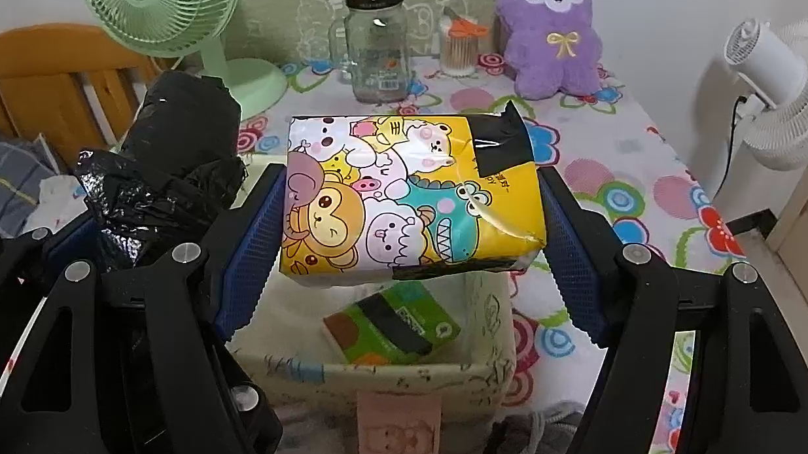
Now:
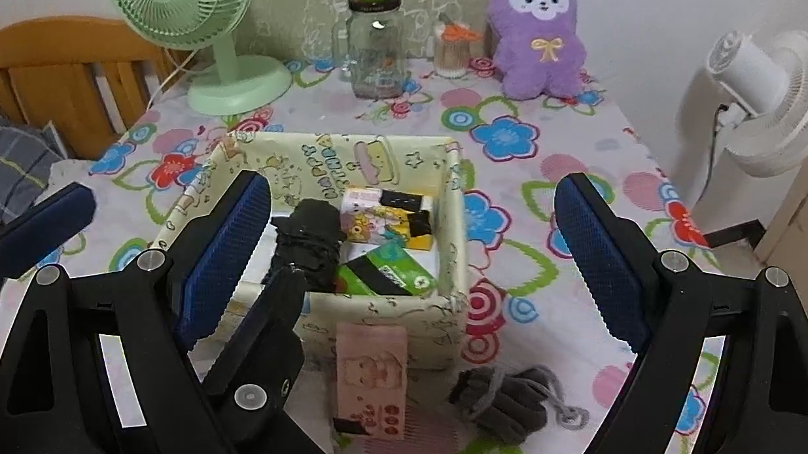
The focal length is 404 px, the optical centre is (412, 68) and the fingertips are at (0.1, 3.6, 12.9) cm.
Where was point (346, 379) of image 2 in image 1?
[369, 446]
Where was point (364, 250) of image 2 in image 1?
[379, 288]
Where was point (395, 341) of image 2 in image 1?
[427, 409]
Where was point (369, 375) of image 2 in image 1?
[396, 443]
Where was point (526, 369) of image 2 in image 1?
[566, 413]
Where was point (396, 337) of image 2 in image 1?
[428, 406]
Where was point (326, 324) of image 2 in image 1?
[344, 391]
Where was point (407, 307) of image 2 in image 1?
[444, 381]
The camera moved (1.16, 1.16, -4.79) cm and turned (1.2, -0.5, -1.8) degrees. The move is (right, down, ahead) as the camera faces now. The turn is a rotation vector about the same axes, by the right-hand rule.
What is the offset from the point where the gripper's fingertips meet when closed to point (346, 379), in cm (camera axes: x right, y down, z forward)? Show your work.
Match in image 1: (369, 446)
Lens distortion: too large to triangulate
Depth ≈ 17.8 cm
Right of the camera ≈ -3.8 cm
Down from the camera ≈ 17.8 cm
Offset = (right, down, depth) - fingertips = (-3.8, 17.8, 17.8) - (0.1, 3.6, 12.9) = (-3.9, 14.2, 4.9) cm
Is that point where the fingertips would close? no
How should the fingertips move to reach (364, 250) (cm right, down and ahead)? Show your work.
Match in image 1: (379, 288)
Lens distortion: too large to triangulate
Depth ≈ 31.1 cm
Right of the camera ≈ -3.9 cm
Down from the camera ≈ 15.2 cm
Offset = (right, down, depth) - fingertips = (-3.9, 15.2, 31.1) - (0.1, 3.6, 12.9) = (-4.0, 11.6, 18.2) cm
Is that point where the fingertips would close? no
